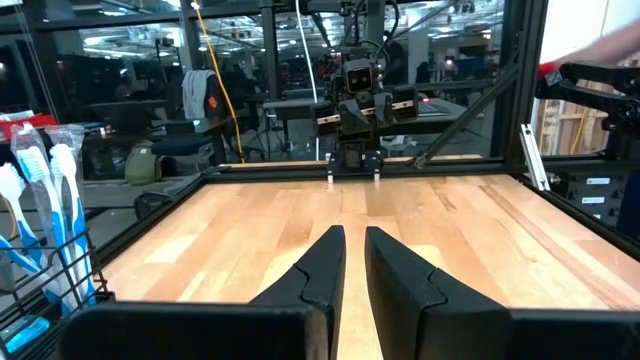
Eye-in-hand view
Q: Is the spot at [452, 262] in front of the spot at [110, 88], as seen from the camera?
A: yes
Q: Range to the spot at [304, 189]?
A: 0.71 m
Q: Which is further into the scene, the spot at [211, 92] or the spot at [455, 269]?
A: the spot at [211, 92]
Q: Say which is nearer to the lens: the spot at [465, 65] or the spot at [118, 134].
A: the spot at [118, 134]
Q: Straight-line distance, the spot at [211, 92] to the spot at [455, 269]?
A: 3.08 m
